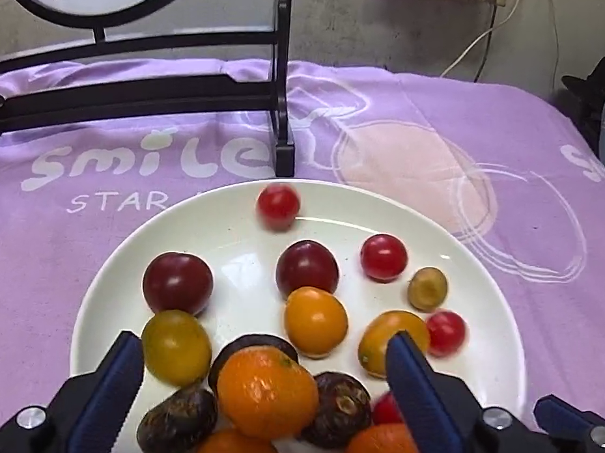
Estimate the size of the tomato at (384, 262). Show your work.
Physical span: about 3.1 cm
Opposite edges: (384, 234), (384, 282)
Span in the image = 282 - 234 = 48 px
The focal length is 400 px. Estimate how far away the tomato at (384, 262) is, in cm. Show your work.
Distance = focal length * physical span / span in the image = 400 * 3.1 / 48 = 25.8 cm
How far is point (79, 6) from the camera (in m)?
0.297
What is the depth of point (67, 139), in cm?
37.7
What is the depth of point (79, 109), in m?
0.365
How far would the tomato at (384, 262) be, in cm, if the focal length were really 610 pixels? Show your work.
Distance = focal length * physical span / span in the image = 610 * 3.1 / 48 = 39.4 cm
